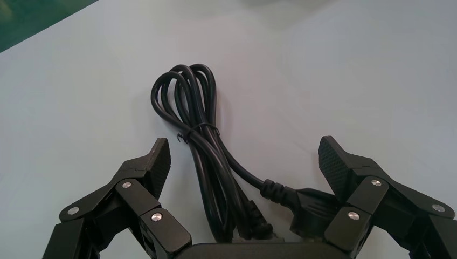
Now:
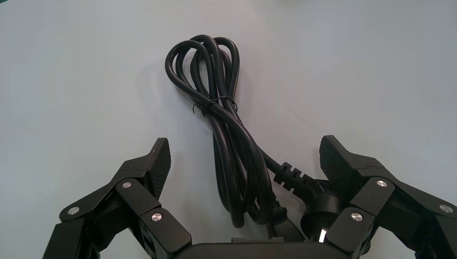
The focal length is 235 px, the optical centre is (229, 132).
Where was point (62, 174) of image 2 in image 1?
hidden
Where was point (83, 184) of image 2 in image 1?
hidden
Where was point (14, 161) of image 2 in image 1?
[29, 216]
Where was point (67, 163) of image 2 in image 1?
hidden
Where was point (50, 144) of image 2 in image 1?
[62, 198]
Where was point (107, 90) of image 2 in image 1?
[113, 139]
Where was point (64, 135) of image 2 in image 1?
[75, 187]
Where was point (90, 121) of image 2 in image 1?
[99, 172]
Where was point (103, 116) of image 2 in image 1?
[111, 166]
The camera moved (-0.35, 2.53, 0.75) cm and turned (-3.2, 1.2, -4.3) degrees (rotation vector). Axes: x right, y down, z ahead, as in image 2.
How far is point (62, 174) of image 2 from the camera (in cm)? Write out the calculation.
Match in image 1: hidden, so can't triangulate
Depth by eye ≈ 18.7 cm
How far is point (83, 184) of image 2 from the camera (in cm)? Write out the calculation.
Match in image 1: hidden, so can't triangulate
Depth by eye ≈ 18.1 cm
